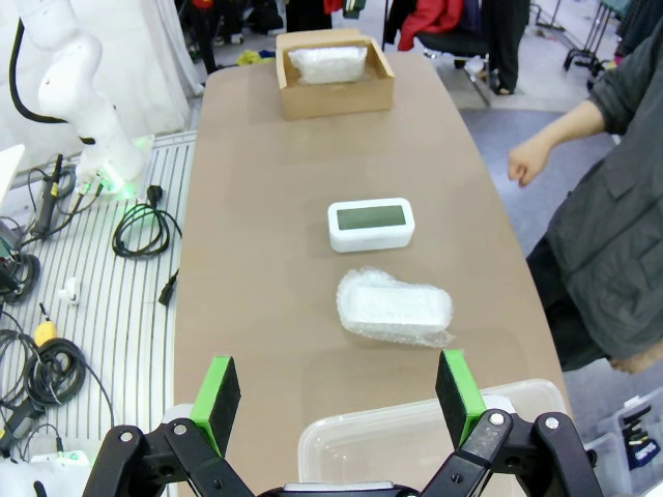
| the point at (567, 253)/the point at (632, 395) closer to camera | point at (567, 253) |
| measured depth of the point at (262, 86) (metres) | 0.86 |
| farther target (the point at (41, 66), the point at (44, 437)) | point at (41, 66) |
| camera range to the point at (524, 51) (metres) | 2.66 |
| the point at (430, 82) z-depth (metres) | 0.86 |
